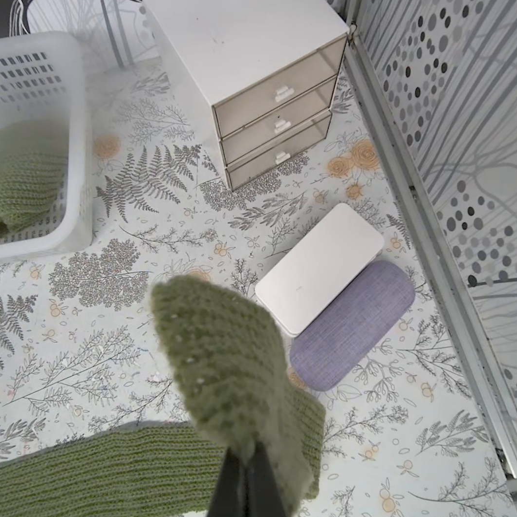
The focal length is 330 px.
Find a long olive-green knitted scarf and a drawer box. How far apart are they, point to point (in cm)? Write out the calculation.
Long olive-green knitted scarf: at (137, 474), depth ≈ 36.0 cm
Drawer box: at (306, 105), depth ≈ 37.6 cm
Gap in the image plane ≈ 42.8 cm
Depth gap = 37.6 − 36.0 = 1.6 cm
Total distance = √(gap in the image plane² + depth gap²) = √(42.8² + 1.6²) = 42.8 cm
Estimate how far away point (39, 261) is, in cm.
43.7
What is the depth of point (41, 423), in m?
0.382
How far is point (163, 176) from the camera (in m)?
0.456
